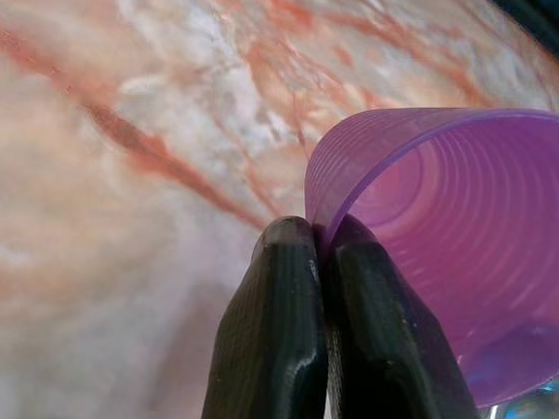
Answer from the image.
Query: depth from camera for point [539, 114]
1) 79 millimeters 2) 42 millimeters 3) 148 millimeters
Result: 1
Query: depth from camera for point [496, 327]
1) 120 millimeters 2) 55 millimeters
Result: 1
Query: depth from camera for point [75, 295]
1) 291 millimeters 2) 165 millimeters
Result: 2
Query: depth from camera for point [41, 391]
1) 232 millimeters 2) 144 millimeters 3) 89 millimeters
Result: 2
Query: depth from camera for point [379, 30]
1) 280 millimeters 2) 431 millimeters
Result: 2
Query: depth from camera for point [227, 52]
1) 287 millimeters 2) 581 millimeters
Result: 1
